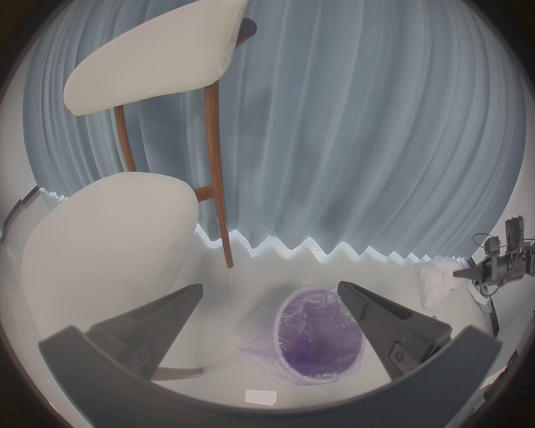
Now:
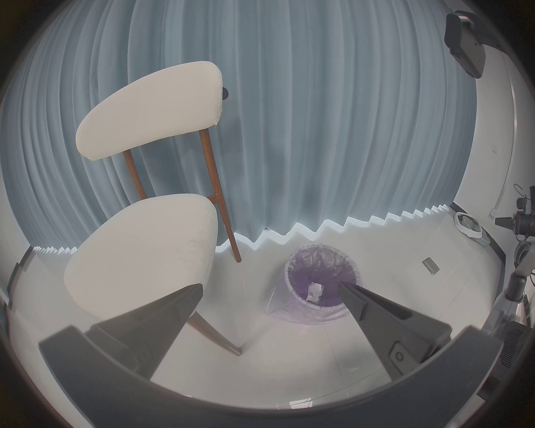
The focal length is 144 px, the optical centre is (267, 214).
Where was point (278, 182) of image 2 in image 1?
[302, 186]
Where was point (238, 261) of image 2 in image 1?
[229, 266]
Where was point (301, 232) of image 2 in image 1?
[311, 249]
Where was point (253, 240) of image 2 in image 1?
[253, 245]
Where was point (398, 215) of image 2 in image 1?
[418, 257]
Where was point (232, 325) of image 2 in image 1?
[201, 340]
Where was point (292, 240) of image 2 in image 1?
[298, 256]
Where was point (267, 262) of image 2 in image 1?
[262, 277]
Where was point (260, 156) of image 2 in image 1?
[288, 148]
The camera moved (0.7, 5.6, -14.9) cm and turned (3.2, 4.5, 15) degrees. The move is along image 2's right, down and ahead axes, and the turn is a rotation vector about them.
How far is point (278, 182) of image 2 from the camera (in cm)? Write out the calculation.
Match in image 1: (302, 186)
Lens distortion: small
With the camera's turn undone = (302, 186) rotated by (-3.2, -4.5, -15) degrees = (283, 188)
Parallax in y = 188 - 182 = 6 px, too small to triangulate
Depth by eye ≈ 66.0 cm
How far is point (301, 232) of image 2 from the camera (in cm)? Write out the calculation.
Match in image 1: (311, 249)
Lens distortion: small
With the camera's turn undone = (311, 249) rotated by (-3.2, -4.5, -15) degrees = (308, 246)
Parallax in y = 246 - 232 = 14 px
Pixels from centre = 246 - 214 = 32 px
Depth = (focal length * move down - pixels from centre * move ahead) / parallax = (144 * 5.6 - 32 * (-14.9)) / 14 = (806.4 - (-476.8)) / 14 = 1283.2 / 14 = 91.7 cm
